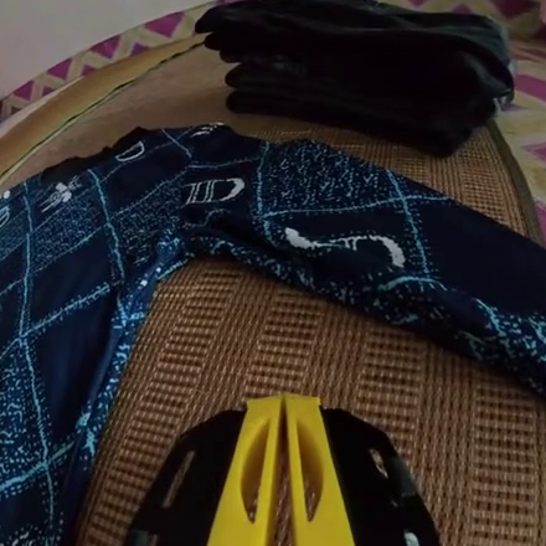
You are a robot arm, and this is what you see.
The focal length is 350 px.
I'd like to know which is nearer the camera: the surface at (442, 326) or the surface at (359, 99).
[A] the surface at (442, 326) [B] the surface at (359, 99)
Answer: [A] the surface at (442, 326)
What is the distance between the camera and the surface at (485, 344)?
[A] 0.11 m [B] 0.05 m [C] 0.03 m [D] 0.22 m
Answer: [D] 0.22 m
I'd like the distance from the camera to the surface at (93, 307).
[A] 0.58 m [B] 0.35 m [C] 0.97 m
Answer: [B] 0.35 m
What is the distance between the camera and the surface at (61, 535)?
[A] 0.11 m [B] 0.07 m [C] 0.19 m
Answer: [C] 0.19 m
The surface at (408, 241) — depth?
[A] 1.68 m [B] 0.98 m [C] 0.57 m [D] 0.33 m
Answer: [D] 0.33 m
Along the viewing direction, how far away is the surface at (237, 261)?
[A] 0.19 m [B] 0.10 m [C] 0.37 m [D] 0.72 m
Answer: [C] 0.37 m
